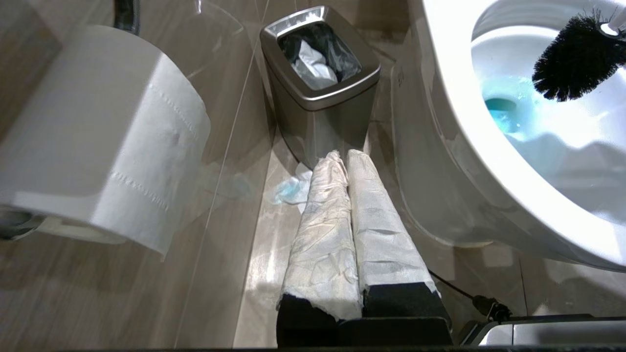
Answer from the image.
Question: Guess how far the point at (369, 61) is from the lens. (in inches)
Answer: I'd estimate 23.6 in.

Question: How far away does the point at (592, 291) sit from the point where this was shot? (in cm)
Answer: It's roughly 72.3 cm from the lens.

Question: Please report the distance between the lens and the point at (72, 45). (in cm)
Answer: That's 17.1 cm.

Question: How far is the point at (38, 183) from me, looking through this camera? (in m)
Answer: I'd estimate 0.135 m.

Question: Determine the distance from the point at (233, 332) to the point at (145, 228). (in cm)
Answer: It comes to 54.0 cm.

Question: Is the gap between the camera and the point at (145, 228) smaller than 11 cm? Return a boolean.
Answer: False

